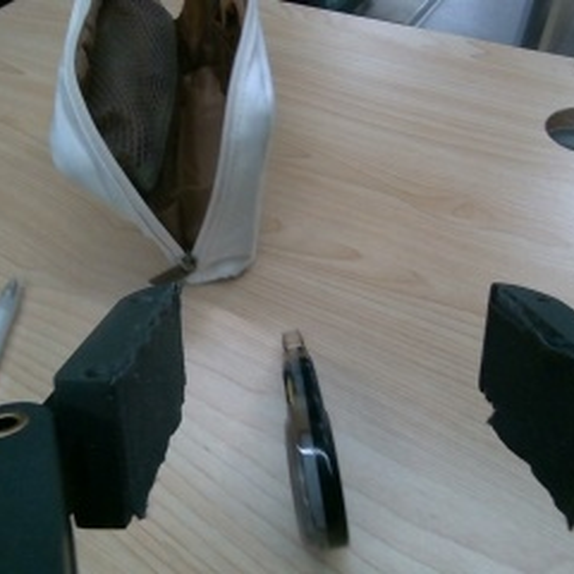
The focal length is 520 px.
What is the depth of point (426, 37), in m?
0.42
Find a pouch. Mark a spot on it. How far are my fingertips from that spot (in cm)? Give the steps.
Where the fingertips would meet: pixel (331, 317), depth ≈ 11.2 cm
Pouch: pixel (171, 166), depth ≈ 26.4 cm
Ahead = object depth - fingertip depth = 26.4 - 11.2 = 15.2 cm
Right of the fingertips ≈ -6.9 cm
Down from the fingertips ≈ -6.8 cm
Total distance = √(ahead² + right² + down²) = √(15.2² + (-6.9)² + (-6.8)²) = 18.0 cm
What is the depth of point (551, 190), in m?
0.30
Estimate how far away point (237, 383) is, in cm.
24.3
